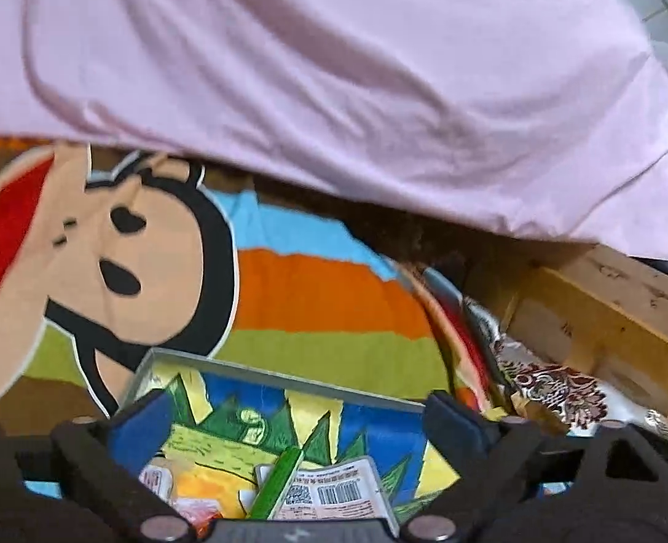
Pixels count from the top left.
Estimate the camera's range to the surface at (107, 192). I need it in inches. 16.7
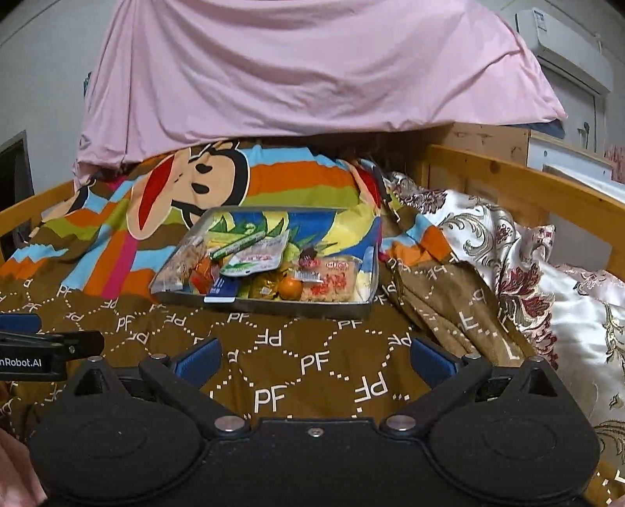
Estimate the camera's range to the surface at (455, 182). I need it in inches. 24.2
